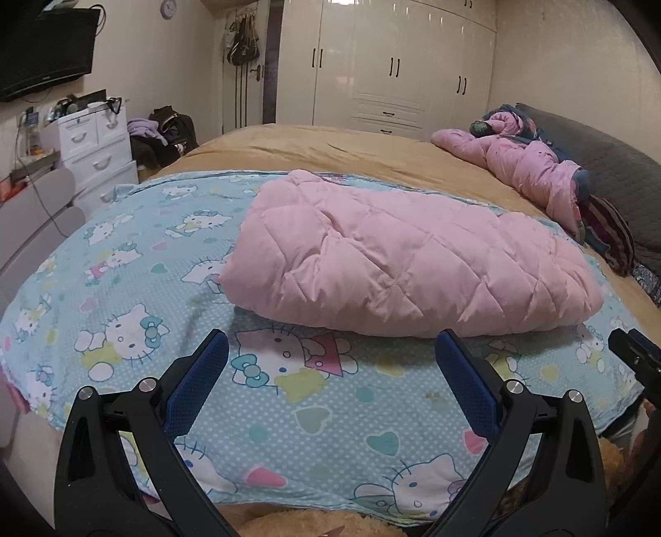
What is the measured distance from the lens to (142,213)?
0.43m

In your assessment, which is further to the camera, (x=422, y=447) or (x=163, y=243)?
(x=163, y=243)

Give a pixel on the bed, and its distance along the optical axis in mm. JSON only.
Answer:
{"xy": [331, 153], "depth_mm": 922}

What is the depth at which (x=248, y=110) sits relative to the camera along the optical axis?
2.53m

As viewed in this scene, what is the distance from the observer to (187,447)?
0.14 meters

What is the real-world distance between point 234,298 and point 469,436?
10.28 inches

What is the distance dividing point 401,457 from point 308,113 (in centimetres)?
278.7

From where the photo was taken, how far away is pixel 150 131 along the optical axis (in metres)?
1.21

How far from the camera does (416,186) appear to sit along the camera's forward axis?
703 millimetres

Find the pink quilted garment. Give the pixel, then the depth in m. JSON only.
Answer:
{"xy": [405, 264], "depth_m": 0.235}

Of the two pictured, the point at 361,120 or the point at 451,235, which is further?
the point at 361,120

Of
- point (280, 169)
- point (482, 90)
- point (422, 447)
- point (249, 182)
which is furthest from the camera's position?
point (482, 90)

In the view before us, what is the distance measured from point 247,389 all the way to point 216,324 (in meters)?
0.08

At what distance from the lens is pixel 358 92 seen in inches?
86.15

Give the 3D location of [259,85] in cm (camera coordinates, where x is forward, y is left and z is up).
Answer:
(226.3, 78.9, 198.9)

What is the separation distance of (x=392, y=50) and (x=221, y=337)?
290.8 centimetres

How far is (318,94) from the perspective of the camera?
2.20 meters

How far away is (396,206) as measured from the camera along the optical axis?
0.31 metres

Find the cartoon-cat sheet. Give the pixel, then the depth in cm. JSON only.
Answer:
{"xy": [136, 335], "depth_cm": 21.3}

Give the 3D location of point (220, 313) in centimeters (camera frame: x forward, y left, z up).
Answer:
(26.2, 12.3, -5.7)
